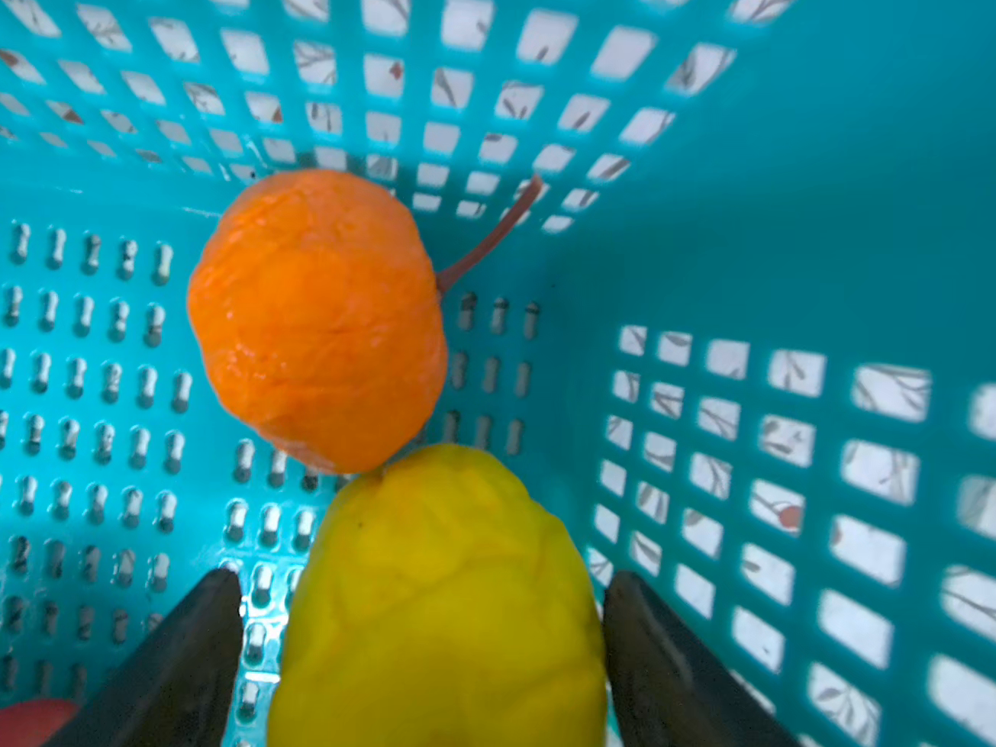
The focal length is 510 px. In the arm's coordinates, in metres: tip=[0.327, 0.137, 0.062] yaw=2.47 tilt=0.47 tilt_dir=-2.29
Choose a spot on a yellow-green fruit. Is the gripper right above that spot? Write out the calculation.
Yellow-green fruit: pixel (441, 662)
Spot straight below the gripper: (418, 600)
Gap right in the picture ≈ 0.003 m
Gap up in the picture ≈ 0.004 m
Picture right, in the arm's axes = (cos(yaw), sin(yaw)) = (cos(2.47), sin(2.47)) = (-0.783, 0.622)
Picture up, in the arm's axes = (-sin(yaw), cos(yaw)) = (-0.622, -0.783)
Move = gap right × picture right + gap up × picture up = 0.003 × (-0.783, 0.622) + 0.004 × (-0.622, -0.783) = (-0.005, -0.001) m
Goal = tip + move = (0.327, 0.137) + (-0.005, -0.001) = (0.322, 0.136) m
Distance to move = √((-0.005)² + (-0.001)²) = 0.005 m
Lined up (within 0.02 m)? 0.005 < 0.02, so yes
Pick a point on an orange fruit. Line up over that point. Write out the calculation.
Orange fruit: pixel (314, 291)
Spot straight below the gripper: (418, 600)
Gap right in the picture ≈ -0.017 m
Gap up in the picture ≈ 0.053 m
Picture right, in the arm's axes = (cos(yaw), sin(yaw)) = (cos(2.47), sin(2.47)) = (-0.783, 0.622)
Picture up, in the arm's axes = (-sin(yaw), cos(yaw)) = (-0.622, -0.783)
Move = gap right × picture right + gap up × picture up = -0.017 × (-0.783, 0.622) + 0.053 × (-0.622, -0.783) = (-0.020, -0.052) m
Goal = tip + move = (0.327, 0.137) + (-0.020, -0.052) = (0.307, 0.085) m
Distance to move = √((-0.020)² + (-0.052)²) = 0.056 m
Lined up already (within 0.02 m)? 0.056 ≥ 0.02, so no
